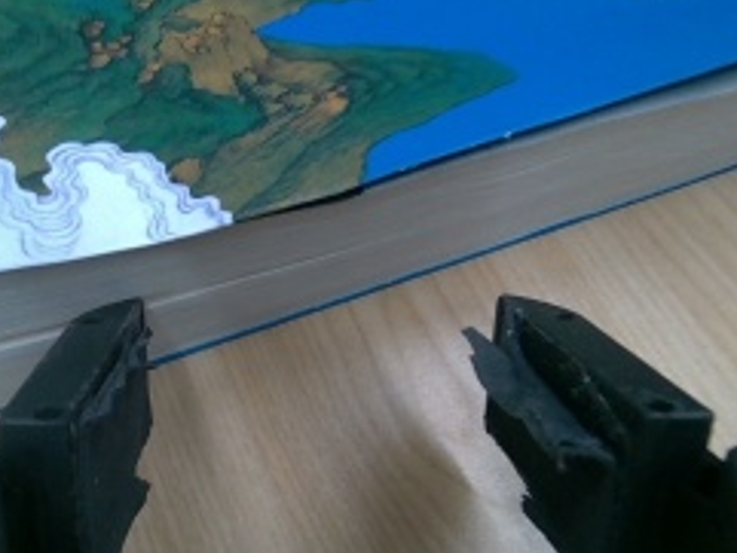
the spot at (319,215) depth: 9.9 cm
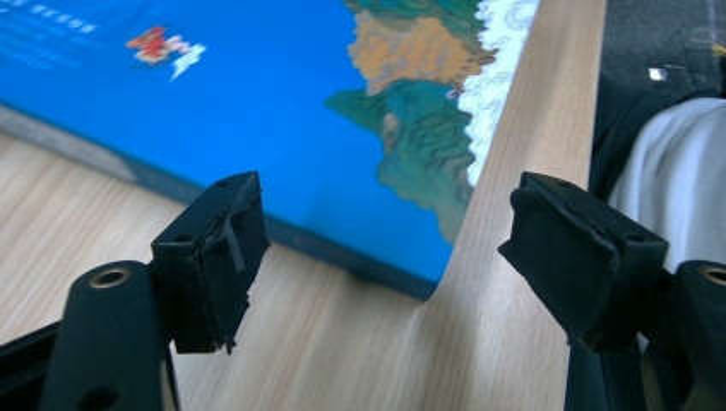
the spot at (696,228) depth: 16.4 cm
